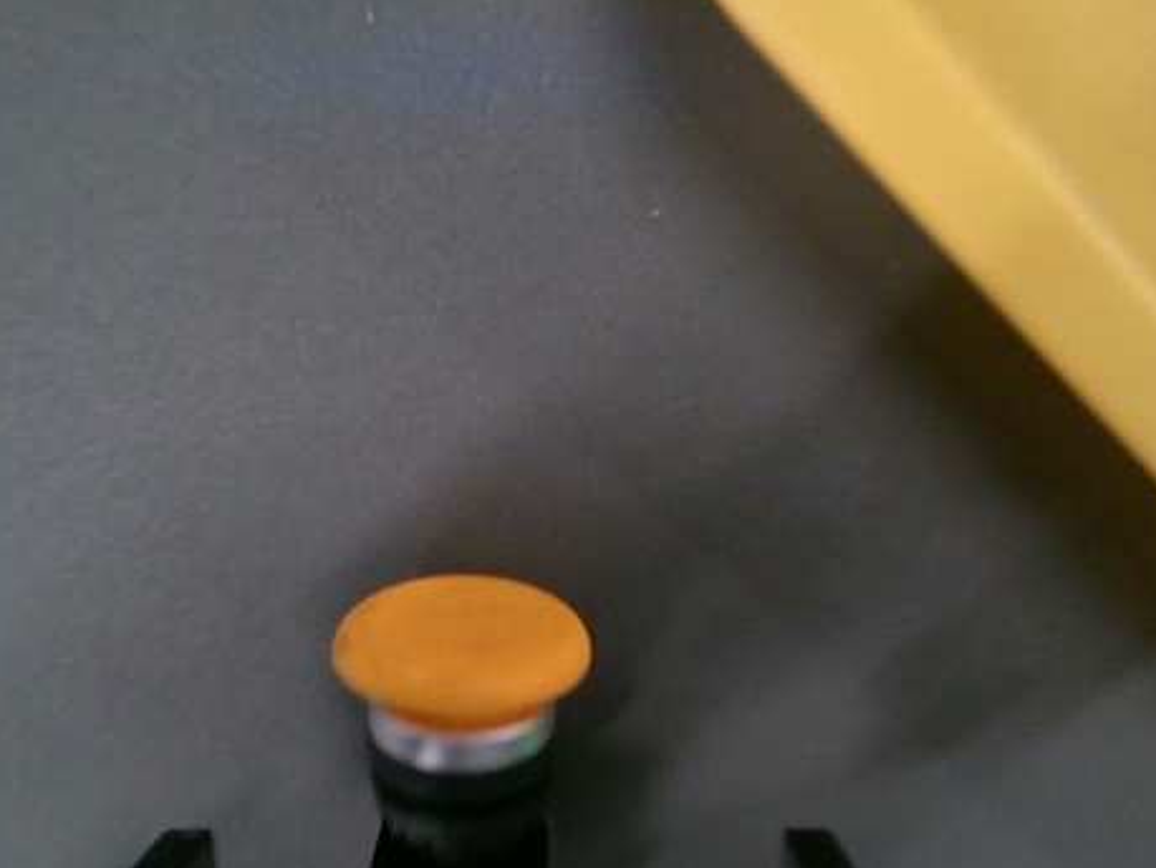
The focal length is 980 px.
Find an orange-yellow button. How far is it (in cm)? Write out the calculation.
Position in the image: (463, 654)
Endpoints: (334, 654), (589, 654)
Span in the image = 589 - 334 = 255 px
Real span ≈ 3.8 cm
Distance = focal length · real span / span in the image = 980 · 3.8 / 255 = 14.6 cm
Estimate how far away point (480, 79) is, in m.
0.14
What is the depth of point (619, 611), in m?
0.17
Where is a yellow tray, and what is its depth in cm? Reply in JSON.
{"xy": [1096, 99], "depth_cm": 13.8}
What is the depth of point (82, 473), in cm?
15.9
